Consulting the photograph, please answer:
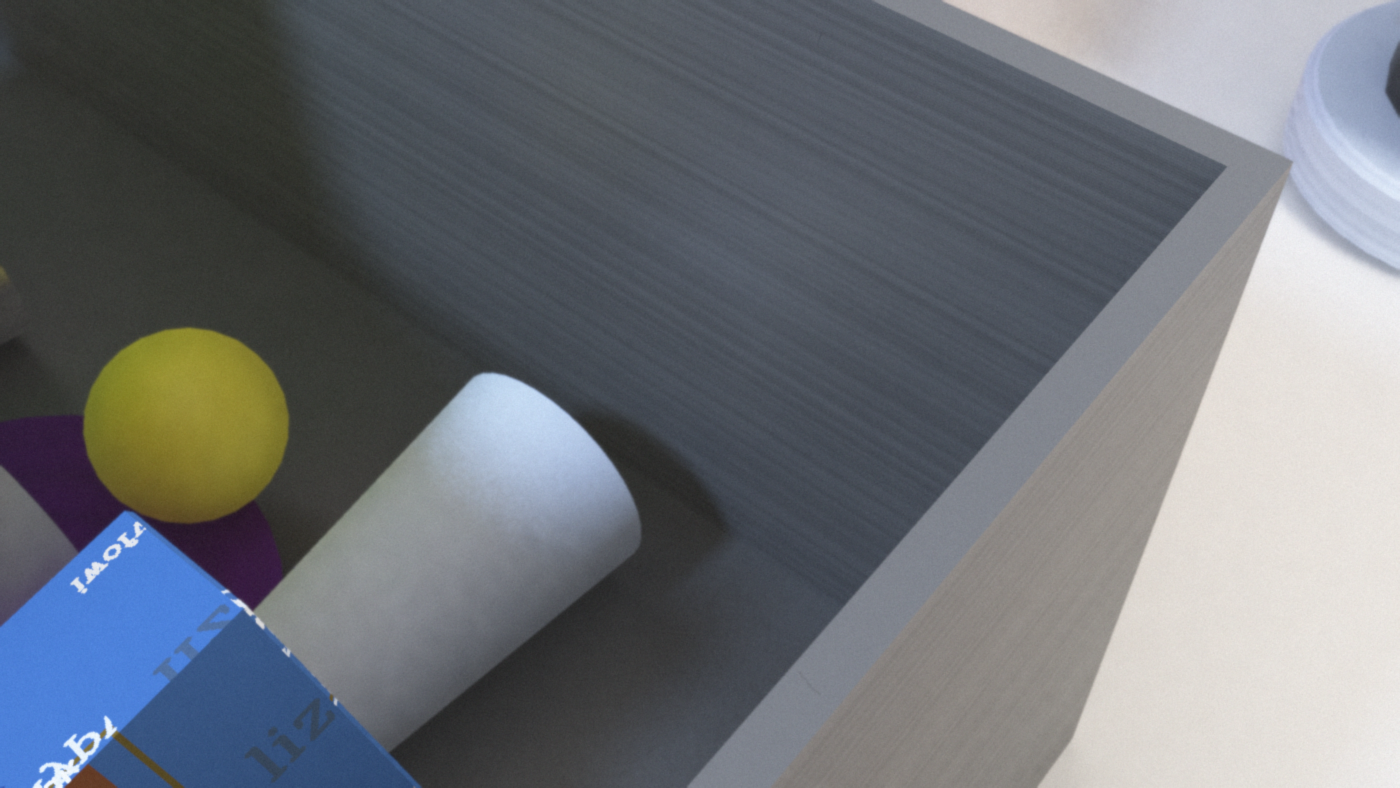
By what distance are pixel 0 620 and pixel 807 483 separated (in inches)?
8.69

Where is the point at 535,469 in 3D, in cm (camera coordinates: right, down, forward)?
(-4.4, 2.0, 42.2)

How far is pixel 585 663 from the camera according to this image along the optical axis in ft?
1.503

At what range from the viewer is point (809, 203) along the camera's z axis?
357mm

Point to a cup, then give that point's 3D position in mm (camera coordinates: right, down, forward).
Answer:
[454, 557], at (-64, 43, 409)

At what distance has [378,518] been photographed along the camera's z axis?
1.361 feet

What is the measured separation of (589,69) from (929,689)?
0.192 meters

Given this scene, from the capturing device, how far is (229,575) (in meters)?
0.463

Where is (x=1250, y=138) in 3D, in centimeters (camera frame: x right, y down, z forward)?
(21.3, -9.9, 60.4)

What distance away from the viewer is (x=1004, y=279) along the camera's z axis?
33.0 centimetres

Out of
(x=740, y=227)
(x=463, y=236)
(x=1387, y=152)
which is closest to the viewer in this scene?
(x=740, y=227)

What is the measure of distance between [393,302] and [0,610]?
0.570ft

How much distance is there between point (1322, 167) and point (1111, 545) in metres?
0.296

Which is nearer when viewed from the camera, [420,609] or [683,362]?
[420,609]

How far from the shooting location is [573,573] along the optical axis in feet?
1.414

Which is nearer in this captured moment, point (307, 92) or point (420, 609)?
point (420, 609)

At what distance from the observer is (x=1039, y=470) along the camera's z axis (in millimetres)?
235

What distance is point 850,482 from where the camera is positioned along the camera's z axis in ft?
1.379
